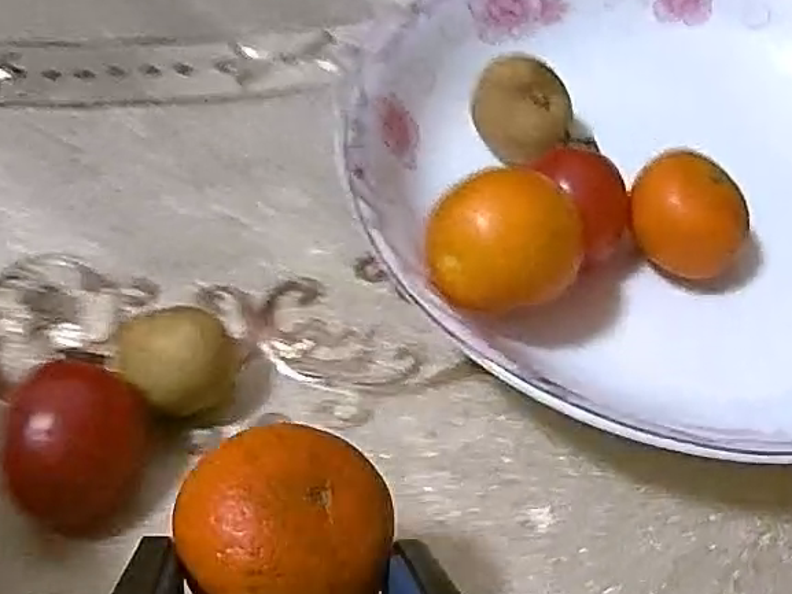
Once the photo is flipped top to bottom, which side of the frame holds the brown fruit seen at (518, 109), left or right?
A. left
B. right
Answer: B
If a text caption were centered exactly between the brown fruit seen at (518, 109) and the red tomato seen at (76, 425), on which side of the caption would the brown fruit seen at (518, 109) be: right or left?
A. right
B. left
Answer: A
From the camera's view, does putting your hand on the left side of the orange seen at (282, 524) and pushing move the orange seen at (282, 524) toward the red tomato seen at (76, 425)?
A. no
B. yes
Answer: A
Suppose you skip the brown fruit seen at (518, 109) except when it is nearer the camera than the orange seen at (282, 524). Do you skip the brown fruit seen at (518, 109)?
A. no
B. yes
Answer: B
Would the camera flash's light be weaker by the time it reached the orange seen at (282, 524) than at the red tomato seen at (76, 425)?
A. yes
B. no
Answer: B
